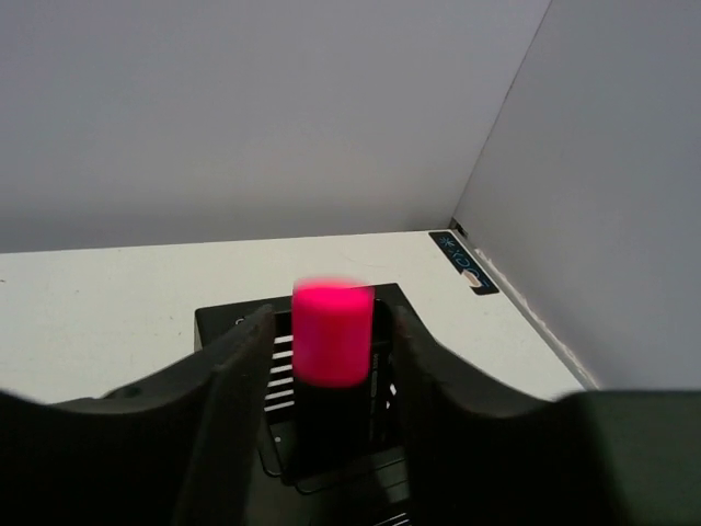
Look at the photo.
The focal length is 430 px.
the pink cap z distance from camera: 143 mm.
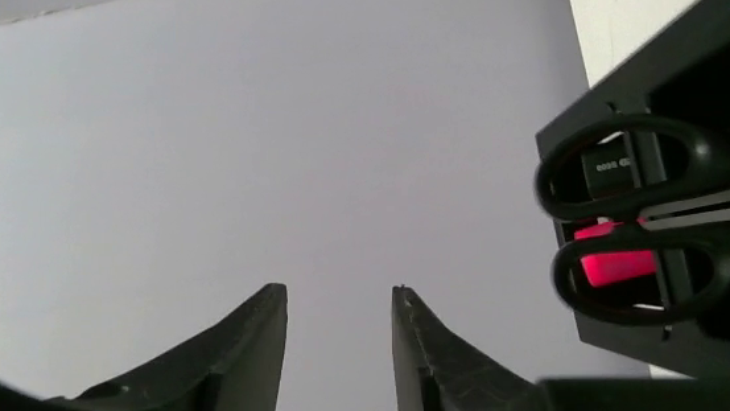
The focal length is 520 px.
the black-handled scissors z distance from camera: 146 mm.
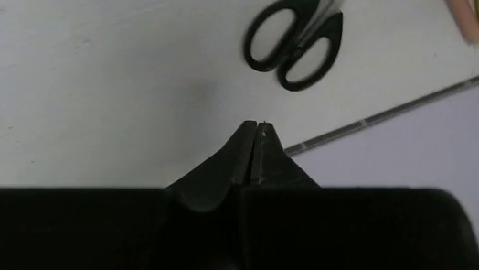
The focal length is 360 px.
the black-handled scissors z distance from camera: 228 mm.
